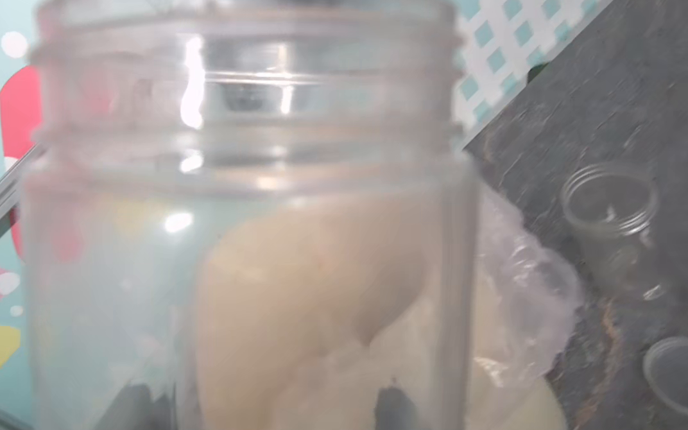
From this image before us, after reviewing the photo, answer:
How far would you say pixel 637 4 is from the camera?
2.289ft

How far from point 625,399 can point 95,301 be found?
466 mm

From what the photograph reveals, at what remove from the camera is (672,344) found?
432 millimetres

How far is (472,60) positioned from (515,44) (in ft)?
0.269

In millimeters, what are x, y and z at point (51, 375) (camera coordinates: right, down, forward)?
(-48, 25, 66)

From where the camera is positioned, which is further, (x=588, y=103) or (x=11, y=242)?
(x=588, y=103)

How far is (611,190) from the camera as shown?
1.370 ft

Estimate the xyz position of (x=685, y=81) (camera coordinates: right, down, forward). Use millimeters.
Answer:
(393, -153, 579)

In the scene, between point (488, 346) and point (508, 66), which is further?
point (508, 66)

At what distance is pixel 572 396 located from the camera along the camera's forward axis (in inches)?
17.52

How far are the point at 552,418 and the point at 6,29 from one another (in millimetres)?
631

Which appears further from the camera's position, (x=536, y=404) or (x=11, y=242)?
(x=11, y=242)

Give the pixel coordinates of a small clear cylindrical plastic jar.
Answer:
[242,226]

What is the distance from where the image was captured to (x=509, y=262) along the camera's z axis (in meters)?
0.242

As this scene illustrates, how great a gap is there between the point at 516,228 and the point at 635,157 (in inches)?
15.34

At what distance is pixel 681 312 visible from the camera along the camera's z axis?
0.442 metres

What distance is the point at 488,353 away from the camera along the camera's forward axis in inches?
9.36

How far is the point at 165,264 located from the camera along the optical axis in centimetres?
5.9
